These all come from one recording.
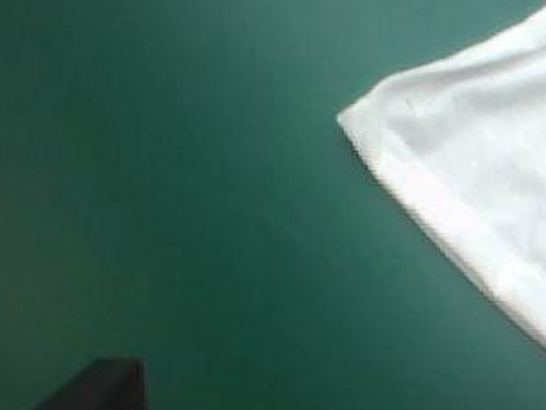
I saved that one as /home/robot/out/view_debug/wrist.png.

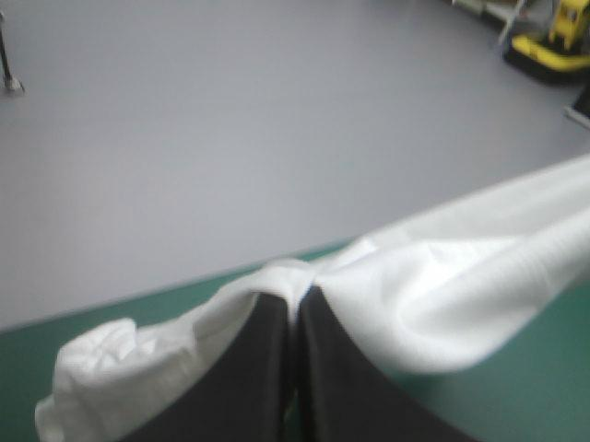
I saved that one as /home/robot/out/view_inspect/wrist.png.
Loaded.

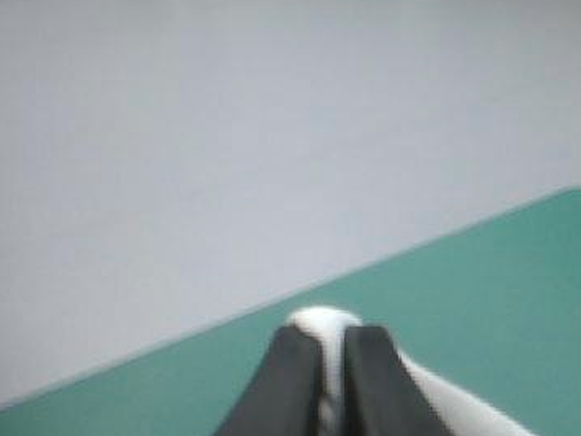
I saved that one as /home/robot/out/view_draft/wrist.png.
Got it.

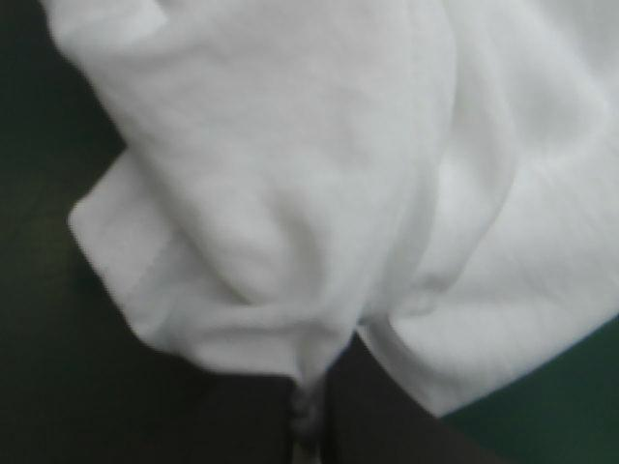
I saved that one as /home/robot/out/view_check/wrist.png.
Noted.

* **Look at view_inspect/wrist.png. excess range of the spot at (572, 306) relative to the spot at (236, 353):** 589 mm
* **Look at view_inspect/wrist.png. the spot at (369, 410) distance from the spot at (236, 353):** 28 mm
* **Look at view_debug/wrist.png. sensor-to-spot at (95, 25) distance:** 475 mm
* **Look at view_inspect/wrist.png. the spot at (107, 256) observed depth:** 601 mm
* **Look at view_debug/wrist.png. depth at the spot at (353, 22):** 435 mm
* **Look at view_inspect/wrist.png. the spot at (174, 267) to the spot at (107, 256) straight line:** 87 mm
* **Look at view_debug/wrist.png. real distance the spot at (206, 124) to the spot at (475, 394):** 183 mm
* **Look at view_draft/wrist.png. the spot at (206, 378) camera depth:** 872 mm
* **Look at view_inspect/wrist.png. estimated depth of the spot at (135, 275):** 585 mm
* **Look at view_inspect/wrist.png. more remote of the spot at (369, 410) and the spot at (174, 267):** the spot at (174, 267)
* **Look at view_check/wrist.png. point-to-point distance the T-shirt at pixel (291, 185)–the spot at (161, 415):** 64 mm
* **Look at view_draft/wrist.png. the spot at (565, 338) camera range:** 879 mm
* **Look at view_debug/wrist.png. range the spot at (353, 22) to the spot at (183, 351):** 179 mm
